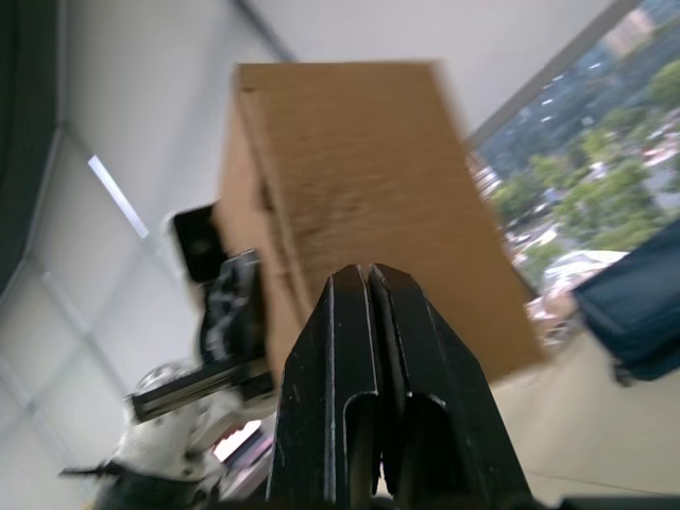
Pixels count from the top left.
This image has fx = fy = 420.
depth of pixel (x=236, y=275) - 0.159 meters
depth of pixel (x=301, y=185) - 0.112 meters
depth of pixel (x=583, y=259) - 0.702 meters
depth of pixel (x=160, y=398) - 0.163 meters
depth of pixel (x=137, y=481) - 0.247 meters
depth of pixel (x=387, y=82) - 0.129 meters
